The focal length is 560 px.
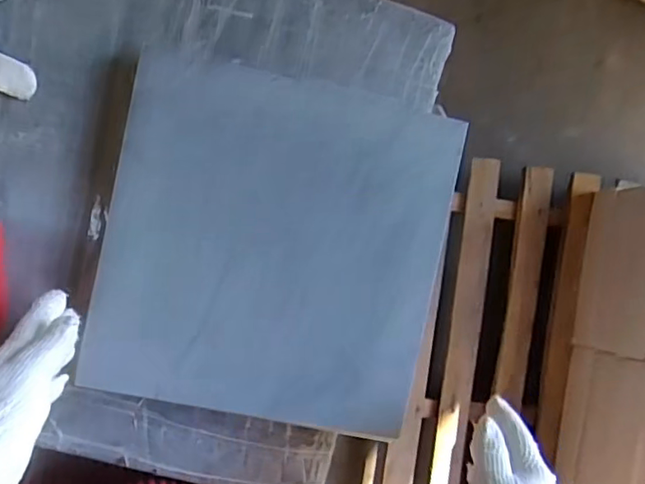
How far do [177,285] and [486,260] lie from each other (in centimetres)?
85.1

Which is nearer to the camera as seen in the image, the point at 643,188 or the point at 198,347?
the point at 198,347

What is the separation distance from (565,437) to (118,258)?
102.6 centimetres

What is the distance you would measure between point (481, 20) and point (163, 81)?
87.8 cm

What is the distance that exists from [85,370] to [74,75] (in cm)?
26.7

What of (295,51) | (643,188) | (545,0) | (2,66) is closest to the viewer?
(2,66)

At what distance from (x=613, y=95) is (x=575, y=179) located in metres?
0.268

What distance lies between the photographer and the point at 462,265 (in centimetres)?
117.9

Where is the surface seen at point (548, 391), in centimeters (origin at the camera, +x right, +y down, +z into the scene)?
(45.8, 31.1, 120.8)

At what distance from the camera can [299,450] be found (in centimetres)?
53.7

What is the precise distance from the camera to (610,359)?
115.0 centimetres

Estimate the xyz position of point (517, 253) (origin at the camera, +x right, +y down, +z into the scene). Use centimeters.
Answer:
(39.5, 2.7, 122.5)

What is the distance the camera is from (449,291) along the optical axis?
3.862 ft

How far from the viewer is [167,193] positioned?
0.477 m

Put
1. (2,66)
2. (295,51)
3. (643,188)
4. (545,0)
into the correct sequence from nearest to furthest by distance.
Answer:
(2,66)
(295,51)
(643,188)
(545,0)

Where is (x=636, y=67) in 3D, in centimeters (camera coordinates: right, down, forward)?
(69.0, -38.6, 139.8)

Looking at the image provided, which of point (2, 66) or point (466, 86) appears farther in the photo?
point (466, 86)

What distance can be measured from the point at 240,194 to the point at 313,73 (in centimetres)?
14.6

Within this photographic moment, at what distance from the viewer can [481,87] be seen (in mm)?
1262

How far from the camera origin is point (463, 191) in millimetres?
1183

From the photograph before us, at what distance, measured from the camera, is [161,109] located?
477 mm

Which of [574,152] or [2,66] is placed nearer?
[2,66]

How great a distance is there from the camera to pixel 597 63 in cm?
140.2
